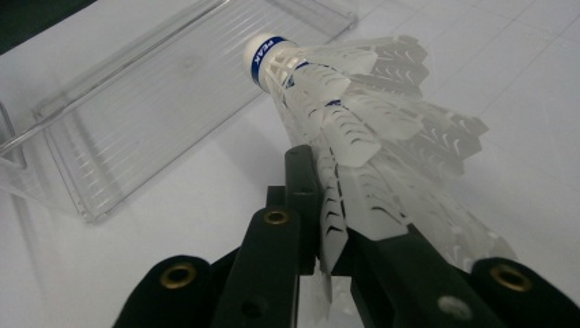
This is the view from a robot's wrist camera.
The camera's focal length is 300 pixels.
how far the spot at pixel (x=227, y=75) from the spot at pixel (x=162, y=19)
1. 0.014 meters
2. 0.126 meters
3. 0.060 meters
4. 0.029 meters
2.
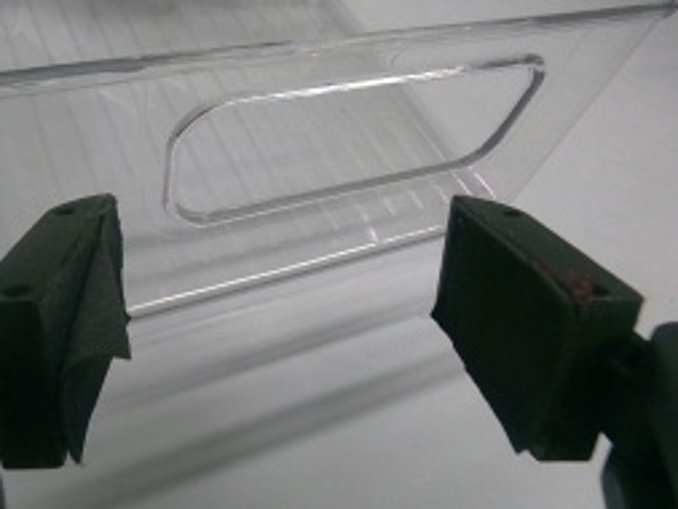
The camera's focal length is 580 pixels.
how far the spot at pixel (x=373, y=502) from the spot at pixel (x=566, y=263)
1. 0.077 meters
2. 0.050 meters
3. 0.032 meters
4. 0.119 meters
1.
